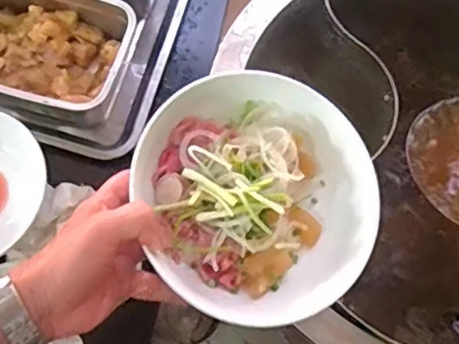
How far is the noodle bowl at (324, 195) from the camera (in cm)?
48.5
